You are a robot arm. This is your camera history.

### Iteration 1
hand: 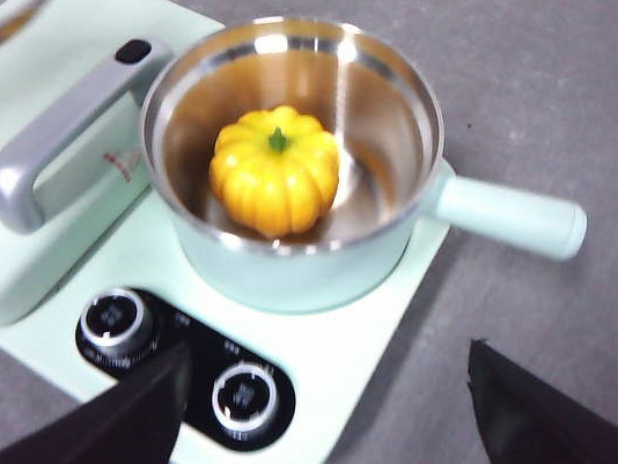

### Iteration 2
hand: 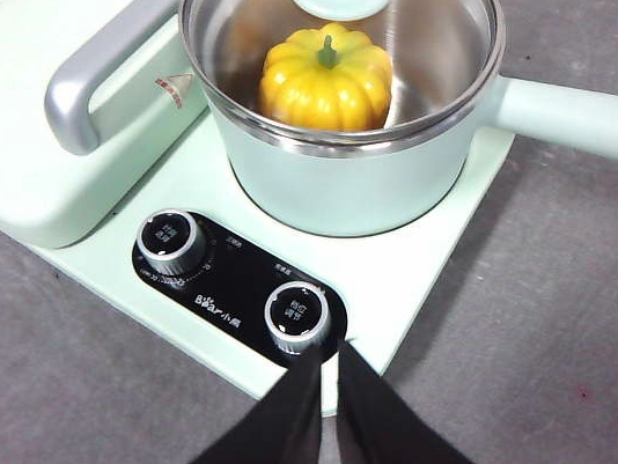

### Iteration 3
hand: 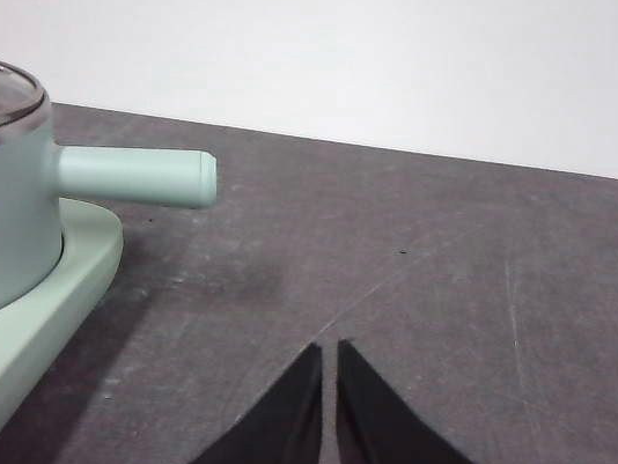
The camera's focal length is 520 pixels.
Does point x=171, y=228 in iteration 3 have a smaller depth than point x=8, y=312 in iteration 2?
No.
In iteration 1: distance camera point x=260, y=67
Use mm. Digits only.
317
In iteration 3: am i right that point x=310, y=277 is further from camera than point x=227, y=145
No.
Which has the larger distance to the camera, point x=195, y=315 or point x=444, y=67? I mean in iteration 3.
point x=444, y=67
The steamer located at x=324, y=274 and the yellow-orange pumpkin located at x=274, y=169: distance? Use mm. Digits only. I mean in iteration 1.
71
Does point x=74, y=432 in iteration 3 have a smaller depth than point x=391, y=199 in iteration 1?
Yes.
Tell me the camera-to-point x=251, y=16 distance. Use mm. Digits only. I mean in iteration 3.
665
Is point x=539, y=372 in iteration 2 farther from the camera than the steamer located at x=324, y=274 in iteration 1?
Yes.
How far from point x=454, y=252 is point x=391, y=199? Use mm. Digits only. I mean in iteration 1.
111
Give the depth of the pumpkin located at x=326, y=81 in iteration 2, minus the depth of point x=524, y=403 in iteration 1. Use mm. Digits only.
198
